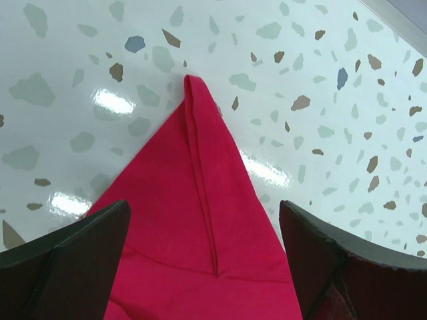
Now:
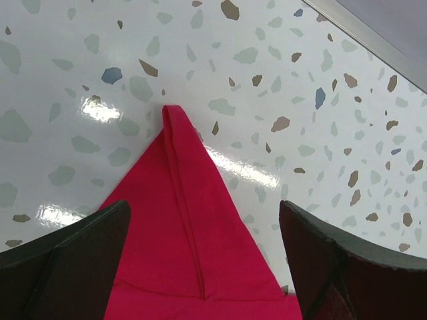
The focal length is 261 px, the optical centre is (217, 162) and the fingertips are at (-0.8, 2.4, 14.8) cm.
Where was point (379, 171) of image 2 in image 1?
[399, 157]
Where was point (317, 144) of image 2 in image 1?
[337, 126]
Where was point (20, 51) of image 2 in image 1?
[47, 14]
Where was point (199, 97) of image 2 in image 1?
[220, 70]
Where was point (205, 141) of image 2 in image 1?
[224, 116]
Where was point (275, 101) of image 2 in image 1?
[296, 79]
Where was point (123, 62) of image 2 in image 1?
[147, 31]
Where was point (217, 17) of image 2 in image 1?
out of view
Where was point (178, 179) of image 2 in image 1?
[196, 152]
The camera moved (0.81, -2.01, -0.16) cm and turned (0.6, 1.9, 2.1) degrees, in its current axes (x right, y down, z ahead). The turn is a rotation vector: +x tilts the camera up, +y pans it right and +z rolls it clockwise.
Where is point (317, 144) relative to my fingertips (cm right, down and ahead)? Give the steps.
Same point in image 1: (337, 126)
Lens distortion: small
With the camera's turn undone = (337, 126) rotated by (-0.6, -1.9, -2.1) degrees = (325, 125)
Parallax in y = 125 − 144 = -19 px
Pixels from centre = 125 − 162 = -37 px
Depth = (focal length × move down − pixels from centre × move ahead) ÷ parallax = (261 × (-2.01) − (-37) × (-0.16)) ÷ (-19) = (-524.61 − 5.92) ÷ (-19) = -530.53 ÷ (-19) = 27.9 cm
Right of the camera = (x − centre x) × depth ÷ focal length = (317 − 217) × 27.9 ÷ 261 = 10.7 cm
Down from the camera = (y − centre y) × depth ÷ focal length = (144 − 162) × 27.9 ÷ 261 = -1.9 cm
From the fingertips = (right, down, depth) − fingertips = (10.7, -1.9, 27.9) − (-0.8, 2.4, 14.8) = (11.5, -4.3, 13.1) cm
If I closed now, would that point be between the fingertips? no
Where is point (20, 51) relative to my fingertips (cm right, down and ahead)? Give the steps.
Same point in image 1: (47, 14)
Lens distortion: small
With the camera's turn undone = (47, 14) rotated by (-0.6, -1.9, -2.1) degrees = (30, 21)
Parallax in y = 21 − 51 = -30 px
Pixels from centre = 21 − 162 = -141 px
Depth = (focal length × move down − pixels from centre × move ahead) ÷ parallax = (261 × (-2.01) − (-141) × (-0.16)) ÷ (-30) = (-524.61 − 22.56) ÷ (-30) = -547.17 ÷ (-30) = 18.2 cm
Right of the camera ≈ -14.0 cm
Down from the camera ≈ -7.9 cm
From the fingertips = (right, down, depth) − fingertips = (-14.0, -7.9, 18.2) − (-0.8, 2.4, 14.8) = (-13.2, -10.3, 3.4) cm
If I closed now, would that point be between the fingertips? no
